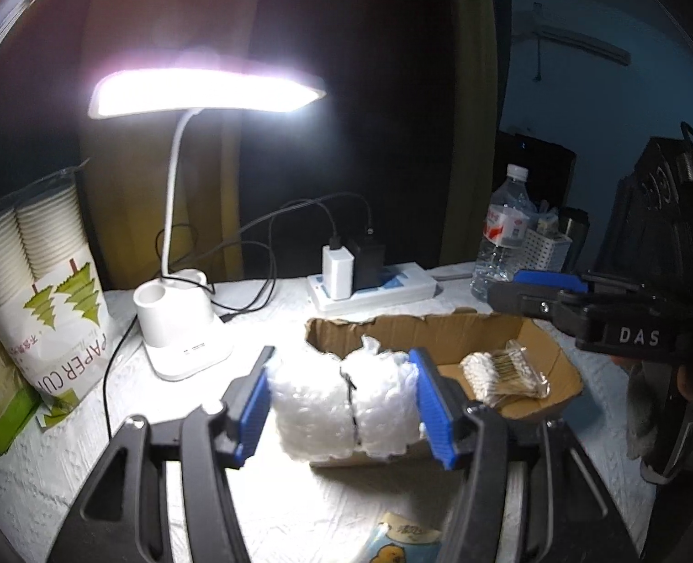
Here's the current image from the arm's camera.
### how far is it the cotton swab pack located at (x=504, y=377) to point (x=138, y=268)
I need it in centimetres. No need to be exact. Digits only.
53

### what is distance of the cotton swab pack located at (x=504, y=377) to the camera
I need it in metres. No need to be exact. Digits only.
0.24

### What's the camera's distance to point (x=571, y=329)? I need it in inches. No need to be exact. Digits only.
4

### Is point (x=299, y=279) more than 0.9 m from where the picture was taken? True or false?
false

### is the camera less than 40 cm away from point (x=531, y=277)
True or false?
true

